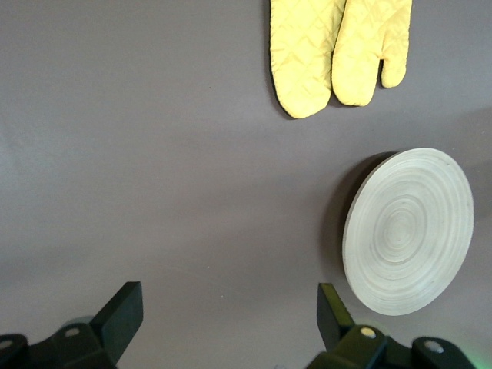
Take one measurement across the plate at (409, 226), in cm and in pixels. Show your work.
True size: about 29.8 cm
Edge pixels: (378, 312), (437, 150)
Size in pixels = sqrt((437 - 378)^2 + (312 - 150)^2) = 172 px
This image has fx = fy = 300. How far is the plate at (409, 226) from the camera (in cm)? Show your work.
Depth = focal length * true size / size in pixels = 300 * 29.8 / 172 = 52.0 cm
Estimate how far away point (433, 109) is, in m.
0.551
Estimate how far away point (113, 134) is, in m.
0.368
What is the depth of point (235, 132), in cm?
42.3
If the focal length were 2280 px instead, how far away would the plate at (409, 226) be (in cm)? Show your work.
Depth = focal length * true size / size in pixels = 2280 * 29.8 / 172 = 395.0 cm
